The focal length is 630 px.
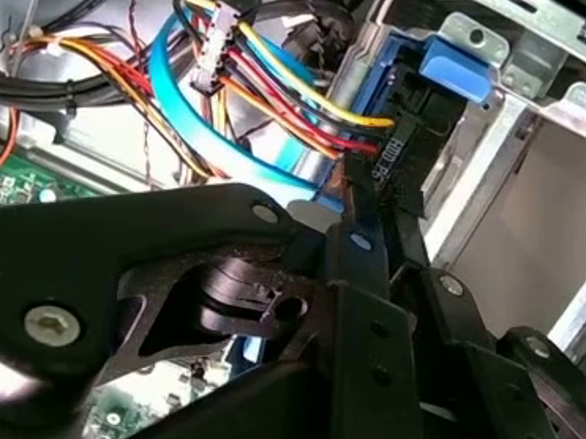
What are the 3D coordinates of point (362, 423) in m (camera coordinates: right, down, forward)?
(0.008, 0.024, 0.073)

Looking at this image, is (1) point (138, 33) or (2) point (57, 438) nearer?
(2) point (57, 438)

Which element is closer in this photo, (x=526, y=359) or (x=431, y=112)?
(x=526, y=359)

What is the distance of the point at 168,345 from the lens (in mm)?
111

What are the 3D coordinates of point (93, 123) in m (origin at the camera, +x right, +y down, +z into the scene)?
(-0.100, -0.048, 0.324)

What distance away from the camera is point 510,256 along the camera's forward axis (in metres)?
0.266

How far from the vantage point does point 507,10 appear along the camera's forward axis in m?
0.140

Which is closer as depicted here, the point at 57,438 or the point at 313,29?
the point at 57,438

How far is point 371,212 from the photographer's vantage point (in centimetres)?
13.6

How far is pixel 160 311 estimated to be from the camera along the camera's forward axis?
0.361ft

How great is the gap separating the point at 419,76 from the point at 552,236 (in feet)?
0.356

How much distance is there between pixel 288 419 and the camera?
0.262 ft

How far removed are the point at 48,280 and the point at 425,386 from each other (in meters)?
0.063

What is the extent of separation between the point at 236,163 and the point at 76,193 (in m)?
0.192

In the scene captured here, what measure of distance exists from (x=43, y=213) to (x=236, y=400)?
0.037 metres

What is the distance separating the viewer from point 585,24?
139mm

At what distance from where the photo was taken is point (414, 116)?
163 millimetres

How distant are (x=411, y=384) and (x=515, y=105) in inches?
3.98

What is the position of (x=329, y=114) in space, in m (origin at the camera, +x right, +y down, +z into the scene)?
(0.010, -0.028, 0.170)

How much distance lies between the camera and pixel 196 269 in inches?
4.19

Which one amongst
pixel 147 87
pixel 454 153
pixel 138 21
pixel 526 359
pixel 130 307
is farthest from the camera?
pixel 138 21

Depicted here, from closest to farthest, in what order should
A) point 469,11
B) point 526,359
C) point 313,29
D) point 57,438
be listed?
point 57,438
point 526,359
point 469,11
point 313,29

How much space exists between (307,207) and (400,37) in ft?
0.187
